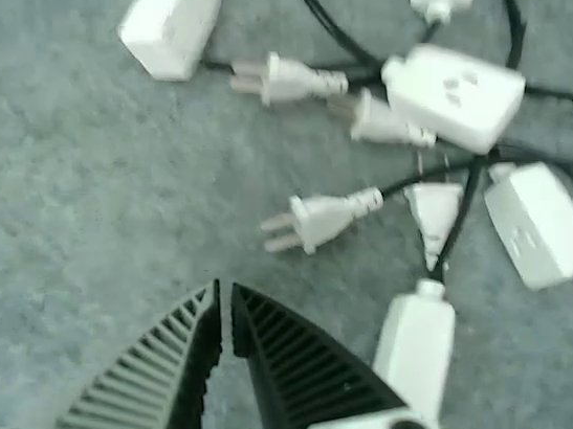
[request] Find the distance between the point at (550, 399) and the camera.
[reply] ~0.193 m
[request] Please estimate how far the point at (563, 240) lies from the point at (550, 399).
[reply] ~0.071 m
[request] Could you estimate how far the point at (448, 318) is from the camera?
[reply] ~0.166 m
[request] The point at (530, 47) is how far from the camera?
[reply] ~0.187 m
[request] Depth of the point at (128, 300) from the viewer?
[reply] ~0.165 m
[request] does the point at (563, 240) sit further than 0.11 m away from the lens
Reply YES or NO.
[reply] YES
